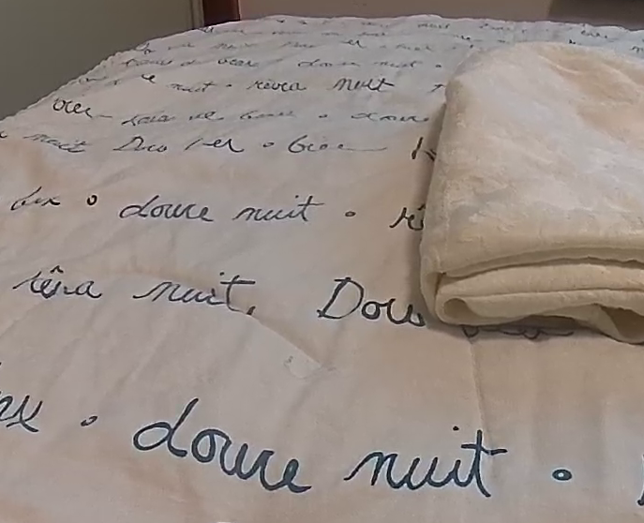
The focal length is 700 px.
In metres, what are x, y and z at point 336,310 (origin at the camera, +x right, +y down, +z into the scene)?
(0.004, 0.015, 0.213)

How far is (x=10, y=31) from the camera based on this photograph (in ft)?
3.115

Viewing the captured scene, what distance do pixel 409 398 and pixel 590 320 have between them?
0.198 feet

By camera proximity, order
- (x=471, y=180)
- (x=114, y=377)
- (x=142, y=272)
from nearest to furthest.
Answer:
(x=114, y=377), (x=471, y=180), (x=142, y=272)

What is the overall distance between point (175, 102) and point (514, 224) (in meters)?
0.312

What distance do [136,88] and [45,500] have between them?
380 millimetres

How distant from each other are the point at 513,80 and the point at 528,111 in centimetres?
3.4

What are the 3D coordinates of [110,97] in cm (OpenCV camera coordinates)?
(-15.2, -11.8, 47.1)

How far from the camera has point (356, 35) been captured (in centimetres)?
63.4

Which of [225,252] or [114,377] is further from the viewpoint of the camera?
[225,252]

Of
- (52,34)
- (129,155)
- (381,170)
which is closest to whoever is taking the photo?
(381,170)

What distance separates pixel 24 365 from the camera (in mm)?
202

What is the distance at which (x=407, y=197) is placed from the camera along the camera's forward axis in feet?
0.926

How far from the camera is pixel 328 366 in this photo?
0.188 metres

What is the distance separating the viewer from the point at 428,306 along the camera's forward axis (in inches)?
7.98

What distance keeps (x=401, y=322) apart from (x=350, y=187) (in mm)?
104

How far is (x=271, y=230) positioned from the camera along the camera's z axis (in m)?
0.267

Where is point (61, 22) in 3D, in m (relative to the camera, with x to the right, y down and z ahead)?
(-0.450, -0.407, 1.076)

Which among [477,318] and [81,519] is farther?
[477,318]

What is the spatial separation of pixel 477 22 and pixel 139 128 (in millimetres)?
408

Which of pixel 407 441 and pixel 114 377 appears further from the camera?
pixel 114 377

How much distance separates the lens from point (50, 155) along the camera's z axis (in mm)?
366

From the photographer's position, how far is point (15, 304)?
0.774 ft
